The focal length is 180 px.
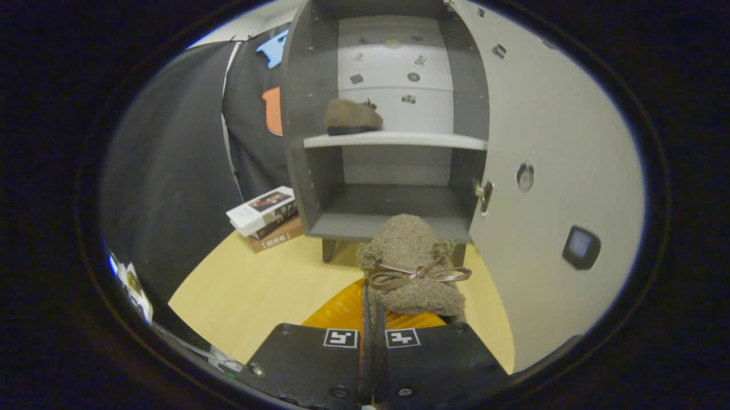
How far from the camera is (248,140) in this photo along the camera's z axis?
26.61 inches

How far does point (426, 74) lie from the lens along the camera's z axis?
15.10 inches

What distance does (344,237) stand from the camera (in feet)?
1.249

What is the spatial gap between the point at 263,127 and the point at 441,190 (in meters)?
0.805

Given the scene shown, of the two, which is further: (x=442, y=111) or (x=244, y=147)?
(x=244, y=147)

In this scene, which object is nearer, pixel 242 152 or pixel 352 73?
pixel 352 73

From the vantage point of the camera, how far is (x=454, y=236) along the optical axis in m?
0.362

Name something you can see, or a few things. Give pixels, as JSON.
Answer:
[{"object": "fuzzy slipper", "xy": [412, 268]}]

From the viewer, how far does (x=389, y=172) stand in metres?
0.579

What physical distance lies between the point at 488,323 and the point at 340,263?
429 mm

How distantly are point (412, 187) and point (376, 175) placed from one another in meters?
0.126

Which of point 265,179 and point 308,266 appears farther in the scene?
point 265,179

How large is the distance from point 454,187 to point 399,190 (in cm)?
16.9

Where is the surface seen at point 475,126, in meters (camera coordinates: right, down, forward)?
(0.232, -0.204, 0.316)

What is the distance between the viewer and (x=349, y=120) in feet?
0.981

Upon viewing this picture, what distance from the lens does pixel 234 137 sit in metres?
0.661

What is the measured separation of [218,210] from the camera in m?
0.667

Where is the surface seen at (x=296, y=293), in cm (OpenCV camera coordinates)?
(-17.8, 24.0, 37.3)
